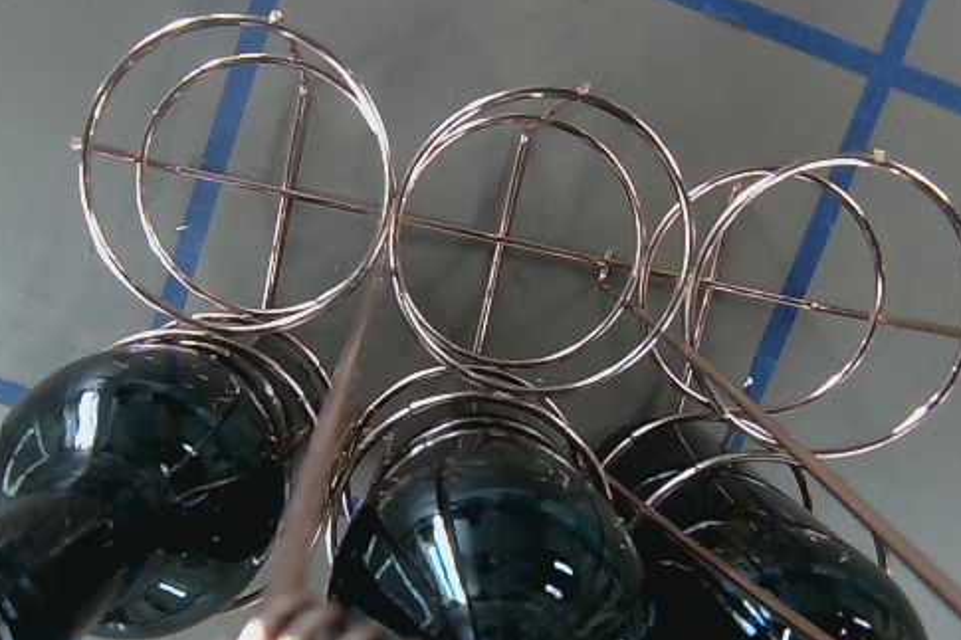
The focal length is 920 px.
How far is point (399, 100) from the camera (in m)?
0.35
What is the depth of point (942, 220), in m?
0.37
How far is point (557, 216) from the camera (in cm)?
36.3
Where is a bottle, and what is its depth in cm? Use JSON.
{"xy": [133, 484], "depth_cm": 18.2}
